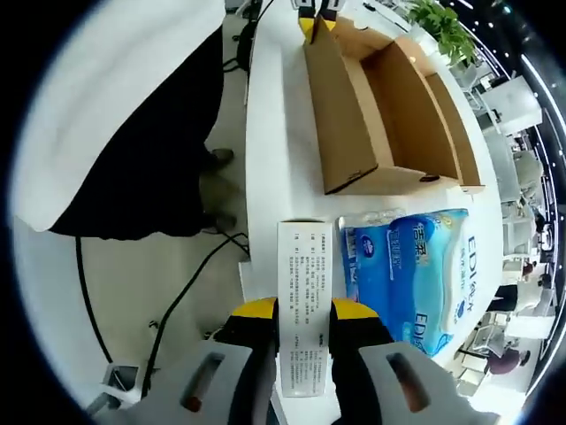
- the point at x=296, y=229 depth estimate: 99 millimetres
- the point at x=307, y=156 range from camera: 207 millimetres
- foreground pick, the point at x=409, y=171 vs the point at x=241, y=113: The point at x=409, y=171
- sensor-to-point at x=301, y=136 distance: 208 millimetres
